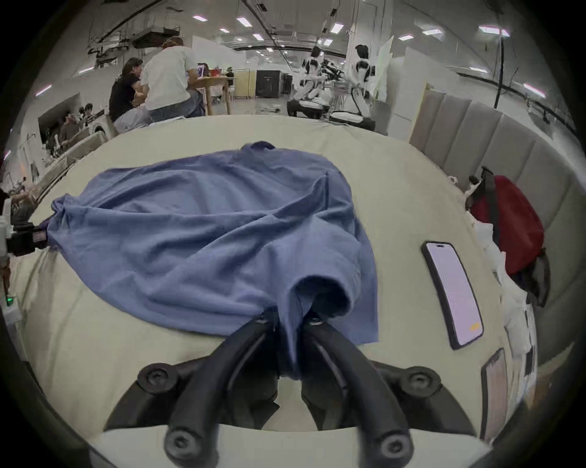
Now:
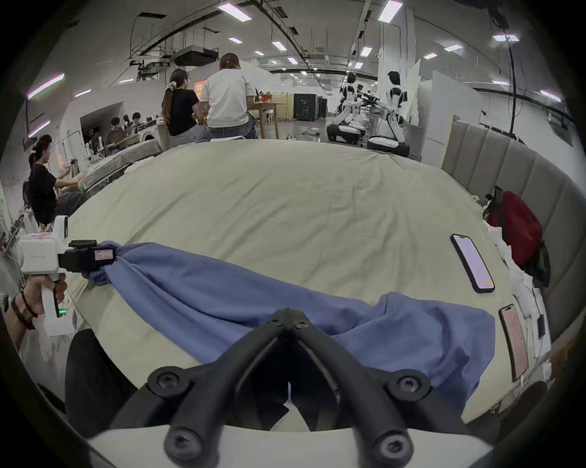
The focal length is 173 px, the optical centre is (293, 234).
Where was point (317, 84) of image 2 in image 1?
[284, 62]
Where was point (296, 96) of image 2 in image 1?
[259, 73]
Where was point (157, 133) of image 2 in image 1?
[106, 123]
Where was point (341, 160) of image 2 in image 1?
[272, 132]
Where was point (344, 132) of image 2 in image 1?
[305, 107]
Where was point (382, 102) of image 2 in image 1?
[347, 75]
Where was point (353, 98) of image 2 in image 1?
[316, 72]
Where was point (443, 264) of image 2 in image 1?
[404, 313]
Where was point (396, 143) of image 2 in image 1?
[361, 118]
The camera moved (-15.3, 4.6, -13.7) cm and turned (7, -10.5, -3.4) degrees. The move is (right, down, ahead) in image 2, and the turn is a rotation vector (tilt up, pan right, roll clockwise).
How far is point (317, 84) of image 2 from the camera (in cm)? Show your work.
Same point in image 1: (284, 62)
Lens distortion: too large to triangulate
Depth: about 512.4 cm
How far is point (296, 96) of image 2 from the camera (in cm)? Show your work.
Same point in image 1: (259, 73)
Lens distortion: too large to triangulate
Depth: about 561.3 cm
